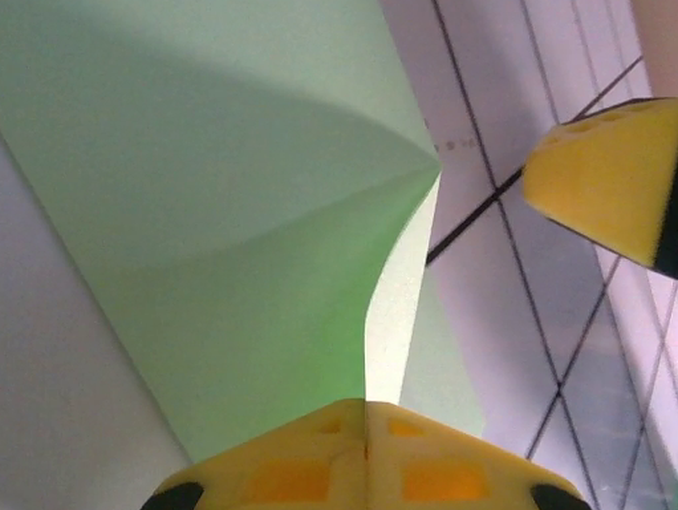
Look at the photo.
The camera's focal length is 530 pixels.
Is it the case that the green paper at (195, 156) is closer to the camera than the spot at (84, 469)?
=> No
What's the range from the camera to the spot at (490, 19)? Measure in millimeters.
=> 241 millimeters
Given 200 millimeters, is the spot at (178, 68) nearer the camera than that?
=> Yes
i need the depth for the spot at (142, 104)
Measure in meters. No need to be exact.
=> 0.11 meters
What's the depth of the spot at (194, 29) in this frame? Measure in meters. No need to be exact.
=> 0.12 meters
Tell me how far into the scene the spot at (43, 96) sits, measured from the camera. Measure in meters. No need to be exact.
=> 0.09 meters
